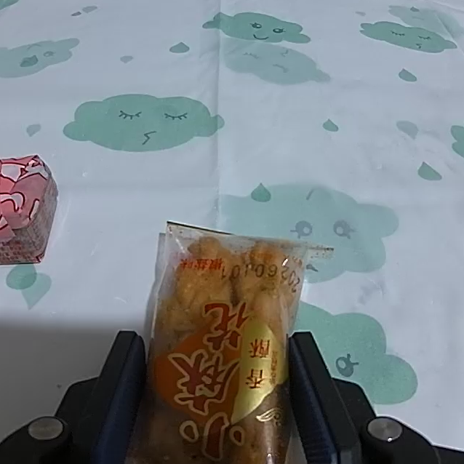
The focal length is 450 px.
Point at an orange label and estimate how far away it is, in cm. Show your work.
Position in the image: (228, 365)
Edge pixels: (185, 414), (267, 327)
Size in pixels = √((267 − 185)² + (414 − 327)²) = 120 px
Actual size ≈ 2.9 cm
Depth = focal length × actual size / size in pixels = 450 × 2.9 / 120 = 10.9 cm
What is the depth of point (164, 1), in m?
0.29
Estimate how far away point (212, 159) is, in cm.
18.2
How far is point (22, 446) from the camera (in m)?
0.07
